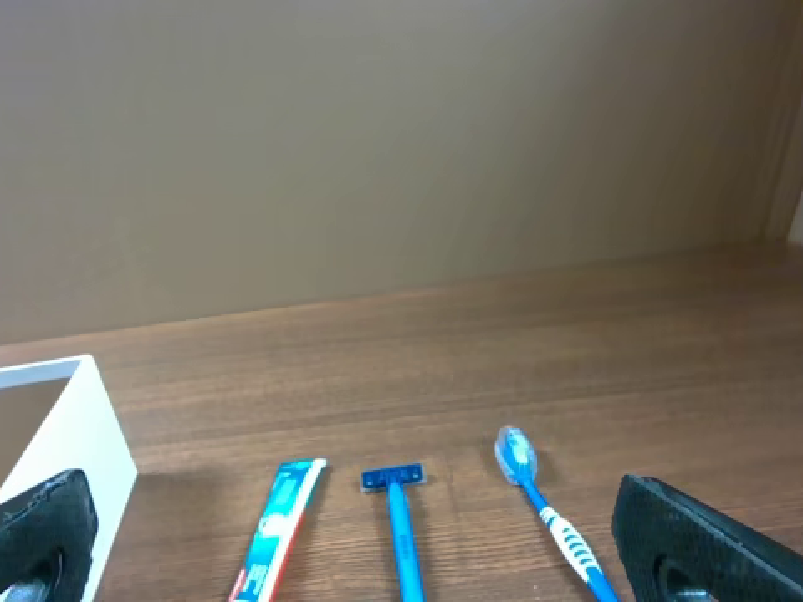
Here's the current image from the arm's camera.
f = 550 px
(1) If the gripper swept sideways toward the blue toothbrush @ (516, 457), which of its sides, left or right, would the gripper reach last, as seen from the camera?
Solution: Right.
(2) If this photo were placed immediately to the right of another photo, would the box @ (7, 425) be closer to the join than to this photo's outer edge?
Solution: Yes.
(3) If you ran np.fliplr on the photo, which side would the box @ (7, 425) appear on, right or left?
Solution: Right.
(4) Sideways bump of the toothpaste tube @ (296, 475) with the gripper: leading edge is left or right, camera view?
Solution: Left.
(5) Excluding the object nearer the right edge of the view, which one remains, the blue toothbrush @ (516, 457) or the blue razor @ (390, 477)?
Solution: The blue razor.
